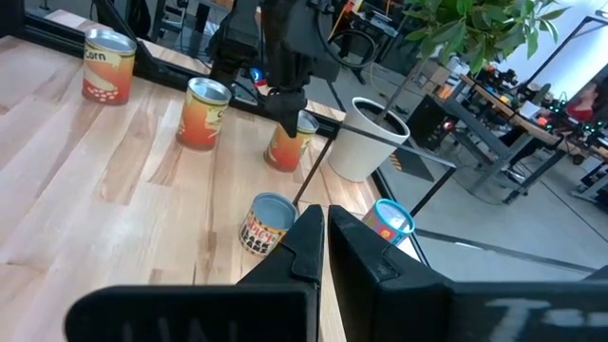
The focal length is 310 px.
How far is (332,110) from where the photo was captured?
3.011ft

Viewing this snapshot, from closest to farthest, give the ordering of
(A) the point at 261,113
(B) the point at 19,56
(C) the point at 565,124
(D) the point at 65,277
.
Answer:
1. (D) the point at 65,277
2. (B) the point at 19,56
3. (A) the point at 261,113
4. (C) the point at 565,124

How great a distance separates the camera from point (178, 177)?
0.45 metres

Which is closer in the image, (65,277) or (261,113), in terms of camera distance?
(65,277)

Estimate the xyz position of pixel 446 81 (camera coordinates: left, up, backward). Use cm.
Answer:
(-177.0, 105.4, -373.0)

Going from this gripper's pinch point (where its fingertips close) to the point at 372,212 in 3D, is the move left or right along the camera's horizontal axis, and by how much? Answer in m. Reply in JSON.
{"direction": "right", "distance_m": 0.088}

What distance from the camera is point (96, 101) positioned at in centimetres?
49.0

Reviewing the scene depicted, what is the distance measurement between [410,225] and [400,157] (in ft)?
9.22

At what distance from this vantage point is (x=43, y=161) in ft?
1.22

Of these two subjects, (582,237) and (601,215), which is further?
(601,215)

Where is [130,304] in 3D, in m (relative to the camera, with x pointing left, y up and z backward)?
(0.019, -0.015, -0.035)

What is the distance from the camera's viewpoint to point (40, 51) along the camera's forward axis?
0.53 meters

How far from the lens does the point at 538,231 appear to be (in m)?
3.06

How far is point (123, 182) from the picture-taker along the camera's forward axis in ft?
1.31

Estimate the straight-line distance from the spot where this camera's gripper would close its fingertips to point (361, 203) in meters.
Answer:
0.50

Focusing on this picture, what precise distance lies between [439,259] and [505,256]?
0.81 meters

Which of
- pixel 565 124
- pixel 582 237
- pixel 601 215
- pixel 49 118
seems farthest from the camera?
pixel 601 215

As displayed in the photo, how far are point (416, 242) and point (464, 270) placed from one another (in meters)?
1.84

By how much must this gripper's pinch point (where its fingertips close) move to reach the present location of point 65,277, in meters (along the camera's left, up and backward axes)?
(0.233, -0.085, -0.179)

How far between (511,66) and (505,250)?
2.47 m

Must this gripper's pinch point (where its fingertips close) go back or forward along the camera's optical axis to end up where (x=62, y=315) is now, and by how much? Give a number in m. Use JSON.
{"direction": "forward", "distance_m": 0.156}

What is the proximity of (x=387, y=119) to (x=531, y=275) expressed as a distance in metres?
2.52

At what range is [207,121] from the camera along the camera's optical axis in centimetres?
48.3

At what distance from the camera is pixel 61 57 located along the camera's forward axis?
0.55 meters

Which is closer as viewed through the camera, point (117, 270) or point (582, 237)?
point (117, 270)

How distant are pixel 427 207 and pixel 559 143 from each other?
4.876ft

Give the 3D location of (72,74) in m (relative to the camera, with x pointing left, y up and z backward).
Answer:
(0.389, 0.159, -0.522)
